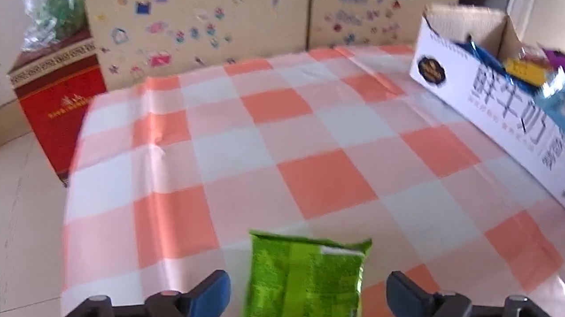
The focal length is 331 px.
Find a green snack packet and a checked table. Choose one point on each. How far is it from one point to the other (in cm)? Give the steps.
Green snack packet: pixel (302, 306), depth ≈ 15.4 cm
Checked table: pixel (313, 149), depth ≈ 25.5 cm
Difference across the image ≈ 9.1 cm
Depth difference = 25.5 - 15.4 = 10.1 cm
Straight-line distance = sqrt(difference across the image^2 + depth difference^2) = sqrt(9.1^2 + 10.1^2) = 13.6 cm
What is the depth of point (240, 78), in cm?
34.2
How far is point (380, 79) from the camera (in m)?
0.346
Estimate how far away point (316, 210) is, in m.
0.214
